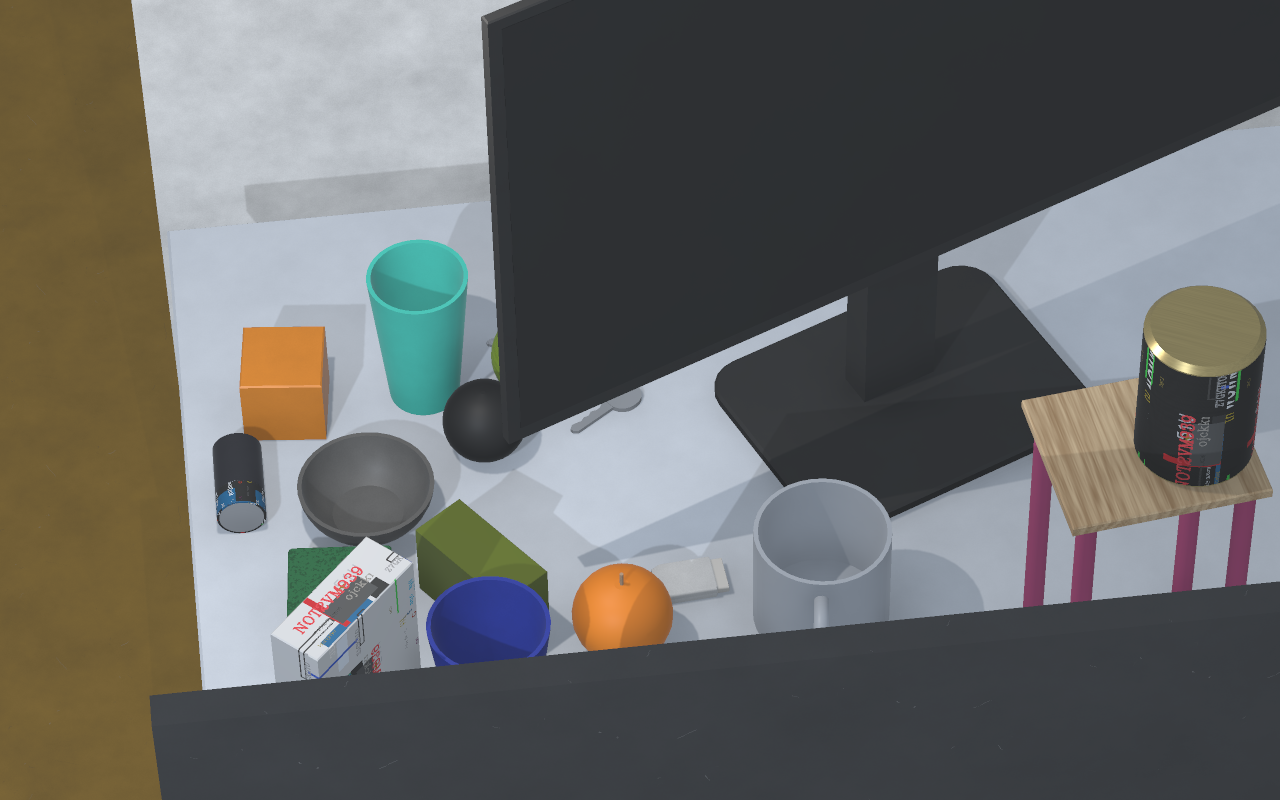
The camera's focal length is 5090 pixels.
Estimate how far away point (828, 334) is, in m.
3.496
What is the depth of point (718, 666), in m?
2.597
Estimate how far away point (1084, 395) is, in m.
3.178
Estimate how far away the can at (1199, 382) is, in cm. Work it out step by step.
Physical size ≈ 12.6 cm
Edge pixels: (1190, 486), (1209, 286)
Size in the image = √((1209 - 1190)² + (486 - 286)²) = 201 px
Distance from the camera = focal length × physical size / size in the image = 5090 × 12.6 / 201 = 319.1 cm
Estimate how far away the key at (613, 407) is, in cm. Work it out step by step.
Physical size ≈ 5.3 cm
Edge pixels: (571, 426), (641, 396)
Size in the image = √((641 - 571)² + (426 - 396)²) = 76 px
Distance from the camera = focal length × physical size / size in the image = 5090 × 5.3 / 76 = 355.0 cm
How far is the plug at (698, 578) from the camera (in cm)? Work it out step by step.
Physical size ≈ 4.1 cm
Edge pixels: (664, 584), (725, 574)
Size in the image = √((725 - 664)² + (584 - 574)²) = 62 px
Distance from the camera = focal length × physical size / size in the image = 5090 × 4.1 / 62 = 336.6 cm
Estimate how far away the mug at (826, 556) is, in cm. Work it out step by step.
Physical size ≈ 8.9 cm
Edge pixels: (753, 556), (891, 556)
Size in the image = 891 - 753 = 138 px
Distance from the camera = focal length × physical size / size in the image = 5090 × 8.9 / 138 = 328.3 cm
